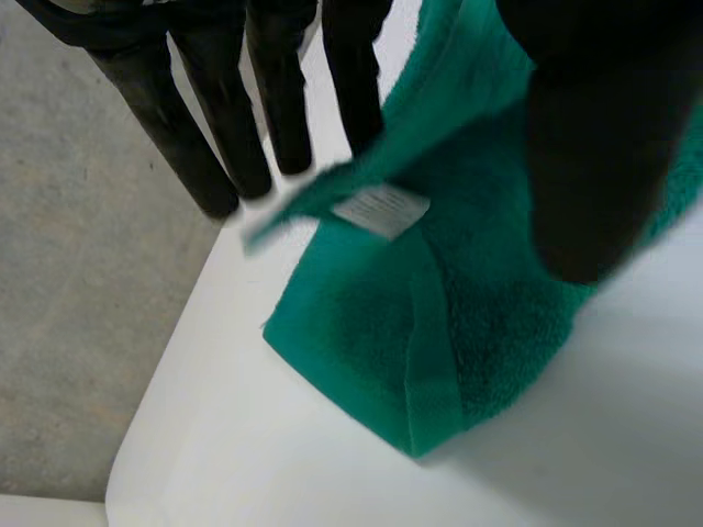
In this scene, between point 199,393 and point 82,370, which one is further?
point 82,370

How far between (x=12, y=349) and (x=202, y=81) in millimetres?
453

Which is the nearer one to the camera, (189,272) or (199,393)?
(199,393)

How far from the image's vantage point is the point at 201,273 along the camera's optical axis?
521mm

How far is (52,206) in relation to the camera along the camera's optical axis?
43.5 centimetres

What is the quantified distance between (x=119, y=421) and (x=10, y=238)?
227 mm

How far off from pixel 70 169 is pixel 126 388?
0.810 ft

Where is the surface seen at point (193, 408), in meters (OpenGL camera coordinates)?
(-0.140, -0.125, -0.378)

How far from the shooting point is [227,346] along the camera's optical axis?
1.239 ft

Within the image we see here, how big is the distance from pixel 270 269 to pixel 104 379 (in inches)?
10.26

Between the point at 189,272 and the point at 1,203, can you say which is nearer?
the point at 1,203

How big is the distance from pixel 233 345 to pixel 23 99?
0.315 meters

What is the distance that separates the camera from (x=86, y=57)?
0.435 m

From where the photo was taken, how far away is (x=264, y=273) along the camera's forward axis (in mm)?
383

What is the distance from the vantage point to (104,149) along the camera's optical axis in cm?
45.4

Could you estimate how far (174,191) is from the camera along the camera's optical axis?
19.63 inches

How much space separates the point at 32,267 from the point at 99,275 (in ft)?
0.196

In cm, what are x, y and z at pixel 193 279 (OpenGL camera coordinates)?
(-19.2, -1.5, -52.1)

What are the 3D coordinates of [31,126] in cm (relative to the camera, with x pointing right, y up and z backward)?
(-31.3, 13.7, -41.6)

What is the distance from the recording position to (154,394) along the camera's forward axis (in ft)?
1.559

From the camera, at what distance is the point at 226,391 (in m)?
0.344
